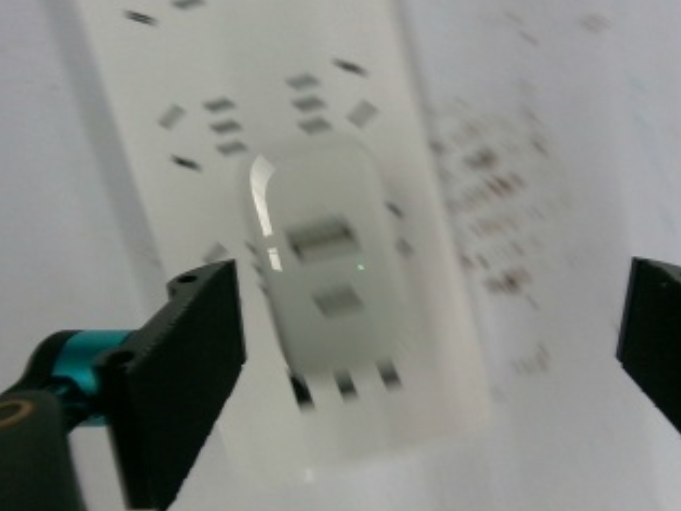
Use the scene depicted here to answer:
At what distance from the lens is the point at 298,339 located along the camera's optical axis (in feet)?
0.48

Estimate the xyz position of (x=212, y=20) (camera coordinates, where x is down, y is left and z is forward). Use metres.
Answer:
(-0.066, 0.036, 0.135)

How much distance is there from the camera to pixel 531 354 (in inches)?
6.69

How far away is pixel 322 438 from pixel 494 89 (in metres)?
0.13

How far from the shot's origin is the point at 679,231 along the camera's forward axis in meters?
0.16

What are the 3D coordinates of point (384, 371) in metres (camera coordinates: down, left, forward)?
(0.036, -0.014, 0.145)

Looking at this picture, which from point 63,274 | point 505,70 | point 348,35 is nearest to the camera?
point 348,35

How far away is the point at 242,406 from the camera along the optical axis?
0.491 feet

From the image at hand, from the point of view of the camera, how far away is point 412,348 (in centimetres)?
14.3

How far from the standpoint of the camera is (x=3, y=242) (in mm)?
178

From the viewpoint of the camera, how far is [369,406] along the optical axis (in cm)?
14.6

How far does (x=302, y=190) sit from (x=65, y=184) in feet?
0.30

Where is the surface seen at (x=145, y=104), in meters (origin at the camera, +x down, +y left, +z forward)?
(-0.044, 0.056, 0.140)

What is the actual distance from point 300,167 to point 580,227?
103 millimetres

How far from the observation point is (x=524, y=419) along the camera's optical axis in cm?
17.3

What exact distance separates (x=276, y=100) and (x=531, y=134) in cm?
8.8

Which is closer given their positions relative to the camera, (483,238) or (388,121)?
(388,121)

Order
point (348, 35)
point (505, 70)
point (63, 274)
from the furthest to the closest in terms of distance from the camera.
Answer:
point (63, 274) → point (505, 70) → point (348, 35)

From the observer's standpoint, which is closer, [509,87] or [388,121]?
[388,121]

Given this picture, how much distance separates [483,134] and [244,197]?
8.5 cm

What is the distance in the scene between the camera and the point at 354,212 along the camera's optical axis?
13.9cm

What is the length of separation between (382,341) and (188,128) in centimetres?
8.5
